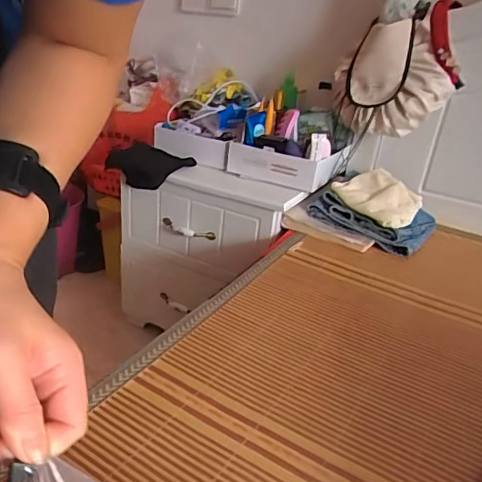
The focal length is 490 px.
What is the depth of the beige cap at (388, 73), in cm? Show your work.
Edges: (396, 21), (395, 137)
True size ≈ 24.4 cm
Size in pixels = √((396 − 395)² + (137 − 21)²) = 116 px
Depth = focal length × true size ÷ size in pixels = 490 × 24.4 ÷ 116 = 103.1 cm
